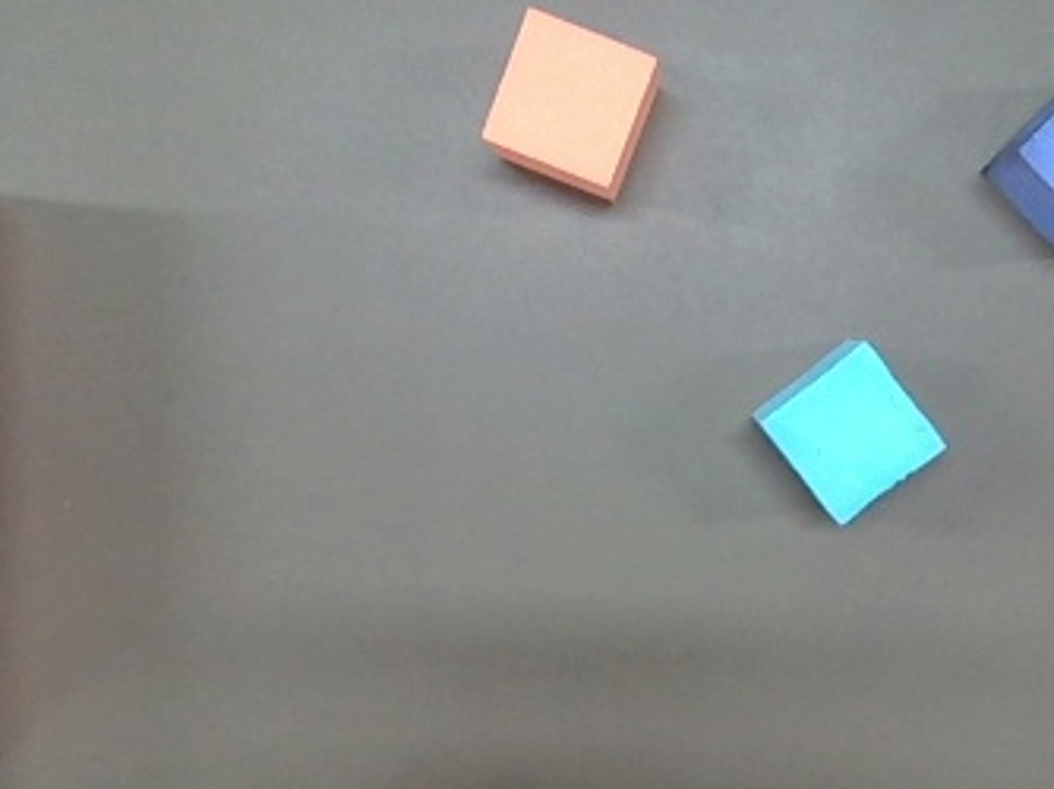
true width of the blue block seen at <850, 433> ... 6.0 cm
